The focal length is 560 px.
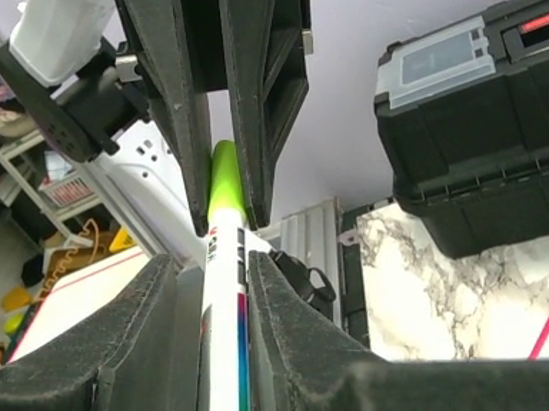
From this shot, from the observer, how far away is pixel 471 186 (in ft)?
1.912

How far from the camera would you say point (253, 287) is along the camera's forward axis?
4.58 inches

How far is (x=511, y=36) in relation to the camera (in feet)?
1.860

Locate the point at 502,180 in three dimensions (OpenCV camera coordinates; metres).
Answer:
(0.225, -0.025, 0.570)

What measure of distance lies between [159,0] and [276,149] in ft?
0.196

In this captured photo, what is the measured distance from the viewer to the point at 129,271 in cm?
100.3

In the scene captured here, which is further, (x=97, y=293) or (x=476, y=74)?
(x=97, y=293)

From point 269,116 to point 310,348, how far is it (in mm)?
120

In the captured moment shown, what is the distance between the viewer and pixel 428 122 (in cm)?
56.1

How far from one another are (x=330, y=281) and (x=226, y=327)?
2.086 feet

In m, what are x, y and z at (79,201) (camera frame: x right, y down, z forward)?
(-0.916, -0.017, 2.578)

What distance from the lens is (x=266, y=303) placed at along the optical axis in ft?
0.345

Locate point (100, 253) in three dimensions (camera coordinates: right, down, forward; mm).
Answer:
(-774, 213, 2460)

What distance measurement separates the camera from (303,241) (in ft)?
2.758

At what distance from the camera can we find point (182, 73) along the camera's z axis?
0.164 metres

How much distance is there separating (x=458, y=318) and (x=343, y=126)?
1.056ft

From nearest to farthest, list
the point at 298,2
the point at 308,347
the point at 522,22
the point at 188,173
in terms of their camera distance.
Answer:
1. the point at 308,347
2. the point at 188,173
3. the point at 298,2
4. the point at 522,22

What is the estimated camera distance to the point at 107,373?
0.074 metres

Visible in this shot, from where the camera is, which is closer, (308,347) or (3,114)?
(308,347)

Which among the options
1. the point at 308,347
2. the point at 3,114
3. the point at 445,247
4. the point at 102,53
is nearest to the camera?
the point at 308,347

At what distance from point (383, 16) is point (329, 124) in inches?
6.62

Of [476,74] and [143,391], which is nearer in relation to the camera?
[143,391]

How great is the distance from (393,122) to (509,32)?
0.148 meters
